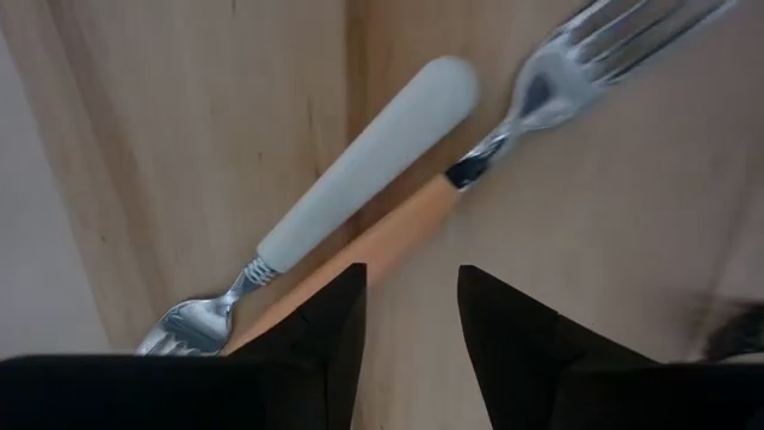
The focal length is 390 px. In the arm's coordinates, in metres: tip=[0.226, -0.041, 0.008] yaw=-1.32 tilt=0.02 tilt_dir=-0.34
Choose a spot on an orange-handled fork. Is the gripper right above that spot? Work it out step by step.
Orange-handled fork: at (412, 215)
Where the gripper would land: (413, 251)
Gap right in the image ≈ -0.002 m
Gap up in the image ≈ 0.016 m
Image right, in the arm's axes = (cos(yaw), sin(yaw)) = (cos(-1.32), sin(-1.32)) = (0.248, -0.969)
Image up, in the arm's axes = (-sin(yaw), cos(yaw)) = (0.969, 0.248)
Move = gap right * image right + gap up * image up = -0.002 * (0.248, -0.969) + 0.016 * (0.969, 0.248) = (0.015, 0.006) m
New position = tip + move = (0.226, -0.041) + (0.015, 0.006) = (0.241, -0.035) m
Distance to move = sqrt(0.015^2 + 0.006^2) = 0.016 m
Lined up (within 0.02 m)? 0.016 < 0.02, so yes
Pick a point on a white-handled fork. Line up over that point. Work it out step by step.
White-handled fork: at (371, 169)
Where the gripper would land: (413, 251)
Gap right in the image ≈ -0.014 m
Gap up in the image ≈ 0.030 m
Image right, in the arm's axes = (cos(yaw), sin(yaw)) = (cos(-1.32), sin(-1.32)) = (0.248, -0.969)
Image up, in the arm's axes = (-sin(yaw), cos(yaw)) = (0.969, 0.248)
Move = gap right * image right + gap up * image up = -0.014 * (0.248, -0.969) + 0.030 * (0.969, 0.248) = (0.026, 0.021) m
New position = tip + move = (0.226, -0.041) + (0.026, 0.021) = (0.252, -0.020) m
Distance to move = sqrt(0.026^2 + 0.021^2) = 0.033 m
Lined up to begin with (within 0.02 m)? 0.033 >= 0.02, so no
